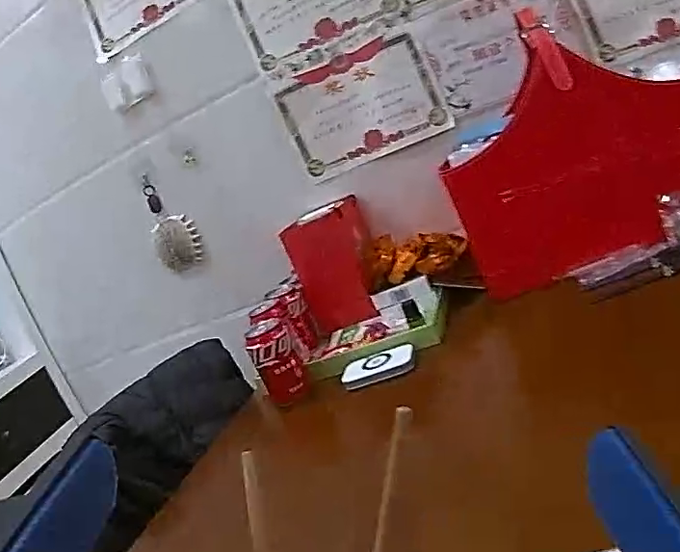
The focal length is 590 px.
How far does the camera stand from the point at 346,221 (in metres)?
0.977

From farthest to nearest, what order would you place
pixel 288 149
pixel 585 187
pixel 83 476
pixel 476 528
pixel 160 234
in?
pixel 160 234, pixel 288 149, pixel 585 187, pixel 476 528, pixel 83 476

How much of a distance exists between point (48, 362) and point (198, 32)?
2.955 feet

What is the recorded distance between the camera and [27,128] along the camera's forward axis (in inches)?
47.30

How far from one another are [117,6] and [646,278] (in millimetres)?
1070

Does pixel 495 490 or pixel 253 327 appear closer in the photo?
pixel 495 490

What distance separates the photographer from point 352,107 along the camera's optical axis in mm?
1008

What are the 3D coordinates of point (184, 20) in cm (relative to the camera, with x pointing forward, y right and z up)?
(103.1, -29.8, 48.4)

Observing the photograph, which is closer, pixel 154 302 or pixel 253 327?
pixel 253 327

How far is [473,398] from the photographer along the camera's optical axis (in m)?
0.616

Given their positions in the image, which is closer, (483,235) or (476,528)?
(476,528)

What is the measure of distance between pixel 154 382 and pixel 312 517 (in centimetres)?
43.8

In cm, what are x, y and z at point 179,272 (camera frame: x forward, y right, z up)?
(120.5, -33.3, 0.8)

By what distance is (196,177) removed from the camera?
1129 millimetres

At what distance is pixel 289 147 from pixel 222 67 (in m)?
0.199

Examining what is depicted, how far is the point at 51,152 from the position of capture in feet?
3.947

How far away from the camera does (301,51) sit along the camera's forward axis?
99.7cm

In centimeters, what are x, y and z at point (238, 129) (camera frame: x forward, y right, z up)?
(107.3, -19.0, 27.2)

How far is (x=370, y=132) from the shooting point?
1013 millimetres

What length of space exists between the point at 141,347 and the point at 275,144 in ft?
1.887

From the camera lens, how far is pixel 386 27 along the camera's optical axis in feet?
3.105

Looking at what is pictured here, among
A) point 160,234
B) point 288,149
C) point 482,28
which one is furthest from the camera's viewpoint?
point 160,234

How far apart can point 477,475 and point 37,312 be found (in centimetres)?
124.9
